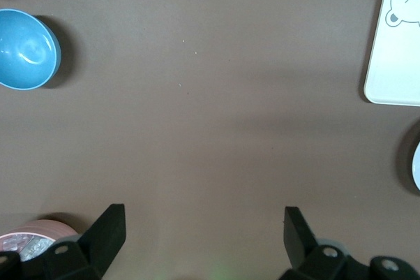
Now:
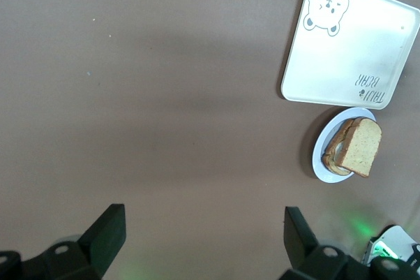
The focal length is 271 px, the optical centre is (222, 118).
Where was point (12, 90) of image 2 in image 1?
[128, 100]
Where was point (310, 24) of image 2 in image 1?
[395, 19]
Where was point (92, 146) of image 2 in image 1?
[183, 146]
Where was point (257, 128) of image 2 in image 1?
[340, 133]
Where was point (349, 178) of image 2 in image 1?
out of view
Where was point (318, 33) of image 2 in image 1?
[406, 29]
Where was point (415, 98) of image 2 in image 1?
out of view
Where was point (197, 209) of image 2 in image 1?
[278, 215]
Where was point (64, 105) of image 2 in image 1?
[162, 111]
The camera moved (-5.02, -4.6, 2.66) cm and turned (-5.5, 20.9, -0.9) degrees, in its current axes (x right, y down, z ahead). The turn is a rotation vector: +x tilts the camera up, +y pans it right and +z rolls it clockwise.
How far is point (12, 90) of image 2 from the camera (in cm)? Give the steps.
Same point in image 1: (128, 100)
Lens distortion: small
With the camera's turn undone = (128, 100) rotated by (5.5, -20.9, 0.9) degrees = (-7, 63)
Parallax in y = 63 - 90 = -27 px
Pixels from centre = 63 - 118 = -55 px
Depth = (focal length * move down - pixels from centre * move ahead) / parallax = (271 * (-4.6) - (-55) * 2.66) / (-27) = (-1246.6 - (-146.3)) / (-27) = -1100.3 / (-27) = 40.8 cm
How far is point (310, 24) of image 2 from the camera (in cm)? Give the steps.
Same point in image 1: (395, 19)
Lens distortion: small
With the camera's turn undone = (395, 19) rotated by (5.5, -20.9, 0.9) degrees = (283, 7)
Parallax in x = 283 - 310 = -27 px
Pixels from centre = 283 - 222 = 61 px
Depth = (focal length * move right - pixels from centre * move ahead) / parallax = (271 * (-5.02) - 61 * 2.66) / (-27) = (-1360.42 - 162.26) / (-27) = -1522.68 / (-27) = 56.4 cm
